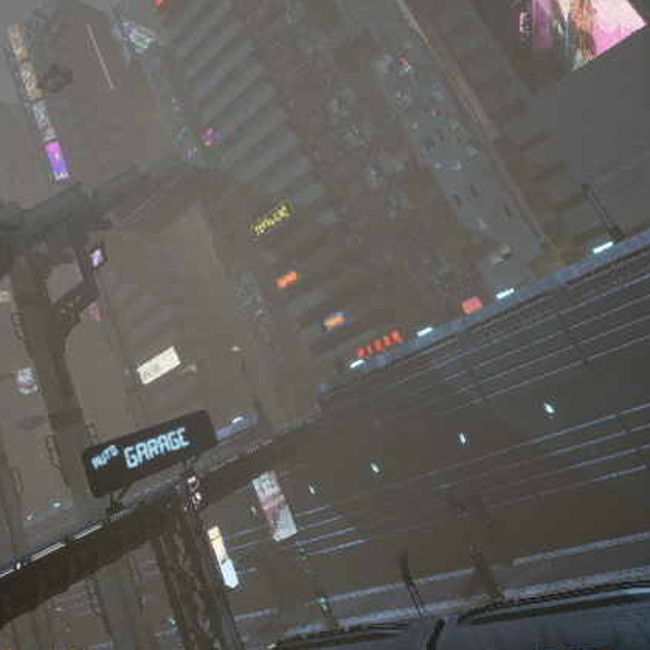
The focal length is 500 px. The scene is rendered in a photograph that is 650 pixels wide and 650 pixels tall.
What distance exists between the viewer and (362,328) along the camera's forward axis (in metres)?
46.4

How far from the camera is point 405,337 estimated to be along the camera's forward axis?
47386 millimetres

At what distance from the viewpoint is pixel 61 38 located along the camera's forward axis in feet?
217

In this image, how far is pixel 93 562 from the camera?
2191cm

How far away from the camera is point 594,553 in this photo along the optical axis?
29251 mm

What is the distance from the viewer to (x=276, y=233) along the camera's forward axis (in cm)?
4972

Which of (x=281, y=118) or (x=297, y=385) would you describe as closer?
(x=281, y=118)

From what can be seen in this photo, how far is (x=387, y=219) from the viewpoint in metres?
47.0

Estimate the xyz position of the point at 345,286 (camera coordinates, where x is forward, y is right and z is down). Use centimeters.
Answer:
(4644, 170, -380)

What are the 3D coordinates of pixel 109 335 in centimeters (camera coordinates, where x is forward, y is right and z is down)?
(5239, -2350, 105)

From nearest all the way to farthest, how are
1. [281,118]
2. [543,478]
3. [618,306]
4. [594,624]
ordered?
[594,624]
[618,306]
[543,478]
[281,118]

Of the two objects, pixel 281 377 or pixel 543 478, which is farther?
pixel 281 377

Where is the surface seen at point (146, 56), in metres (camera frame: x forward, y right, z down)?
(57.90, -22.68, -34.05)

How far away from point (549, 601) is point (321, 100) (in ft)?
151

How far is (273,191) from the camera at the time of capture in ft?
161

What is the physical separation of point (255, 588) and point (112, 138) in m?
56.9

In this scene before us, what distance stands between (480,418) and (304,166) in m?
28.2

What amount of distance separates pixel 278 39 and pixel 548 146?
2991 cm

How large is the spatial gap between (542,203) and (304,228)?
20851mm

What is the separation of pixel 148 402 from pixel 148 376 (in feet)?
32.5

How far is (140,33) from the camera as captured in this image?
229ft

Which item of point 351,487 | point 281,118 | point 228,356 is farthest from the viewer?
point 228,356

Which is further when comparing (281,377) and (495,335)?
(281,377)
